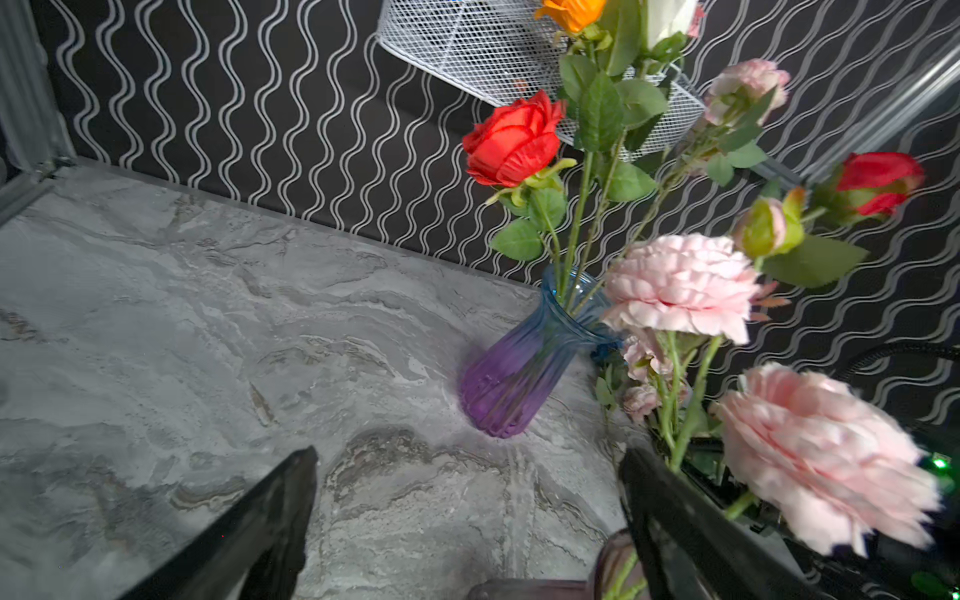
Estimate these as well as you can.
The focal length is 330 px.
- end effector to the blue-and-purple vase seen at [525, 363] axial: 24.6cm.
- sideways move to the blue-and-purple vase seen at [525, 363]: 6.0cm right.
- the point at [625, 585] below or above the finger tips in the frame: Below.
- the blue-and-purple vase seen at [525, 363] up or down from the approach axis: Down.
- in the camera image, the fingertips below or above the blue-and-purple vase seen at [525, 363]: Below.
